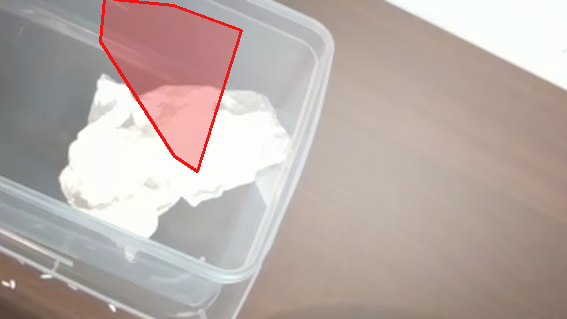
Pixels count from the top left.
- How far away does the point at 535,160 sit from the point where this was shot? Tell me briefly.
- Relative to the camera, the point at 535,160 sits at a depth of 514 mm.
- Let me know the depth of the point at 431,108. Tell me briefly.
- Along the camera's viewing axis, the point at 431,108 is 509 mm out.
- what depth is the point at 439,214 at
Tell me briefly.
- The point at 439,214 is at a depth of 454 mm.
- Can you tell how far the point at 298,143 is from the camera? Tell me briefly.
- Along the camera's viewing axis, the point at 298,143 is 312 mm out.
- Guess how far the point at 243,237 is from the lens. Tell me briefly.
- The estimated depth of the point at 243,237 from the camera is 381 mm.
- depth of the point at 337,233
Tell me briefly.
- The point at 337,233 is at a depth of 415 mm.
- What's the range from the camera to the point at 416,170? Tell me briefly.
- In camera coordinates, the point at 416,170 has a depth of 468 mm.
